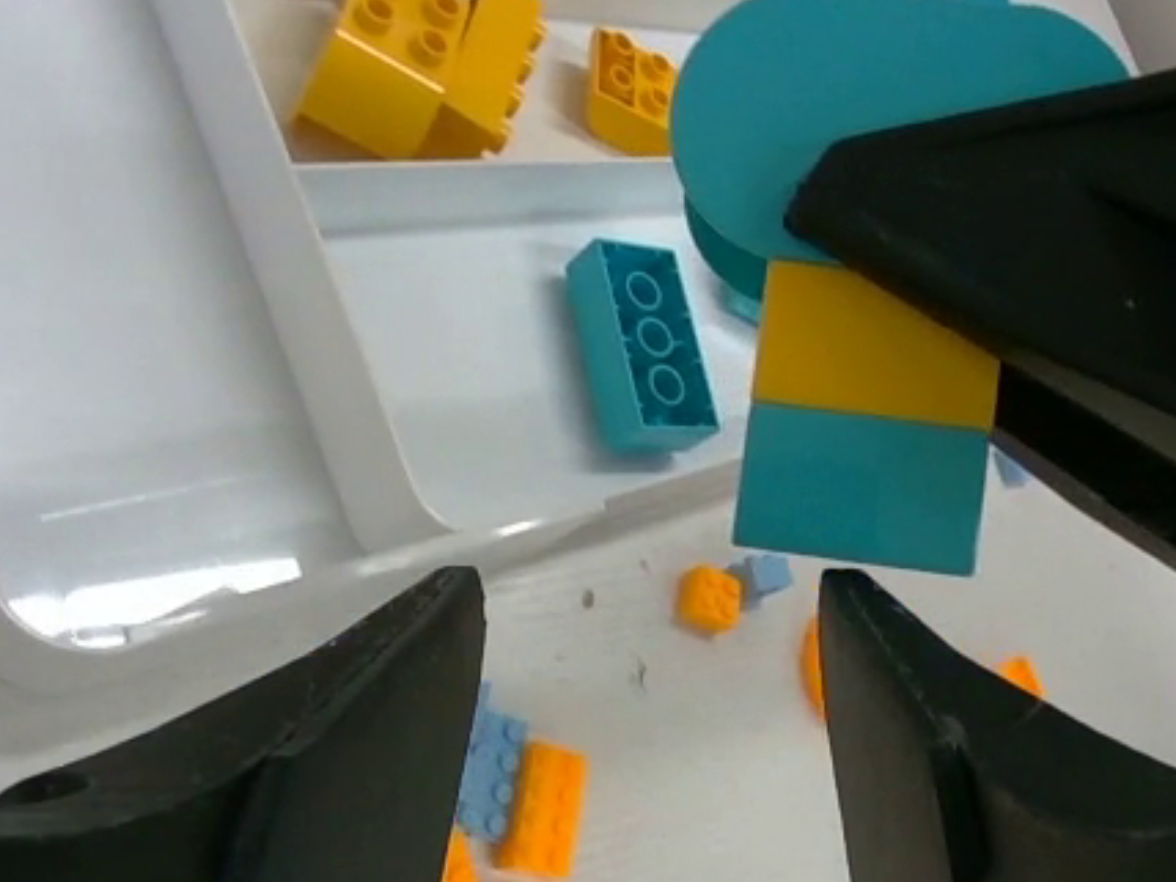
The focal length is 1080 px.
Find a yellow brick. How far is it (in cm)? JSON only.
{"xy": [844, 347], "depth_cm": 14.2}
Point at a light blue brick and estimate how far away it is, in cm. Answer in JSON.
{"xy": [625, 287], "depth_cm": 33.1}
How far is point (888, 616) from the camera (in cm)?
12.2
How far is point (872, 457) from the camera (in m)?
0.14
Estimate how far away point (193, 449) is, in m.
0.26
